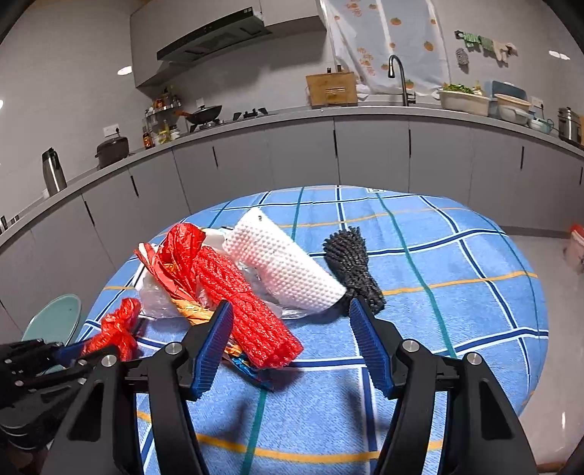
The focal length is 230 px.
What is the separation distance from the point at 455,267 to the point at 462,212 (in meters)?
0.136

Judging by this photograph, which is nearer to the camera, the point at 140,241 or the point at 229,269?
the point at 229,269

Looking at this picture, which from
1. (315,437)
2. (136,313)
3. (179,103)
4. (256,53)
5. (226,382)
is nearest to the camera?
(315,437)

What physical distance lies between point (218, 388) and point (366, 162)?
134.2 centimetres

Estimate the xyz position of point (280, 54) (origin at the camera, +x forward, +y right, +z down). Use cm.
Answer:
(150.1, -8.9, -150.0)

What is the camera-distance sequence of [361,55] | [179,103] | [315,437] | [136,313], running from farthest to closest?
[179,103]
[361,55]
[136,313]
[315,437]

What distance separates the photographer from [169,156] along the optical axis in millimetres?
1584

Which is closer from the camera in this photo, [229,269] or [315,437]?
[315,437]

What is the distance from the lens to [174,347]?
0.233 feet

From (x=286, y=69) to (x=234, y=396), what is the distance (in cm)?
205.7

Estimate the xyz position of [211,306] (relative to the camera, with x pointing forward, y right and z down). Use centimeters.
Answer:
(17.8, -6.5, 5.6)

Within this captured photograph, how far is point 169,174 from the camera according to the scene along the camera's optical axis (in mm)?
1608

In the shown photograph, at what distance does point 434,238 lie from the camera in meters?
0.276

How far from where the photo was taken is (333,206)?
420mm

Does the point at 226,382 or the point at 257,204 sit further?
the point at 257,204

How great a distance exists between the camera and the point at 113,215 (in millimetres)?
1167

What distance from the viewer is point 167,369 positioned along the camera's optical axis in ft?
0.198

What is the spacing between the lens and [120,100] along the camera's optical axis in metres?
1.455

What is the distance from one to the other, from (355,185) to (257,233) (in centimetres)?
128.4

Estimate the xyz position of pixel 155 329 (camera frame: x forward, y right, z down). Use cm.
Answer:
(21.2, -14.9, 10.0)

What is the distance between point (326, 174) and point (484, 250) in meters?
1.228

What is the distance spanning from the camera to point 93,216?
3.345 ft

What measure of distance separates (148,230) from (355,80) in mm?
1896
